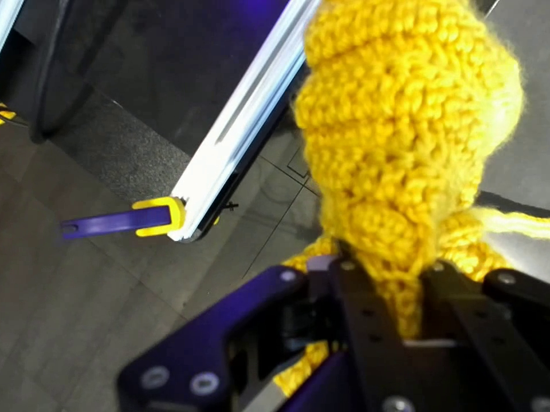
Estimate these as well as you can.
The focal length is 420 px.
When you look at this photo, can you tell me which of the two, point (428,352) or the metal rail @ (248,122), is positioned farther away from the camera that took it? Return JSON.

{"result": "metal rail @ (248,122)"}

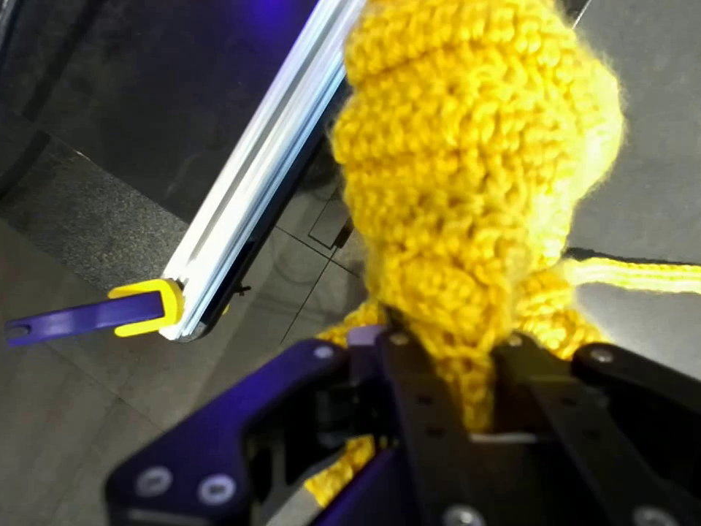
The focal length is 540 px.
When you look at this photo, can you tell me which of the two, point (338,205) or the purple clamp @ (90,320), is positioned farther away from the camera that took it? Return JSON.

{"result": "point (338,205)"}

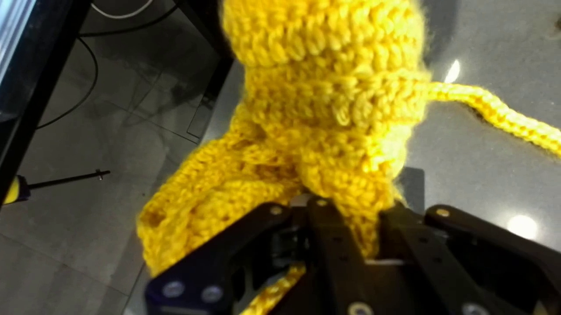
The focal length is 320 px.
When you look at this photo, can you tell me which of the two, the tiled floor @ (132,210) or point (374,99), is positioned farther away from the camera that took it? Return JSON.

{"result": "tiled floor @ (132,210)"}

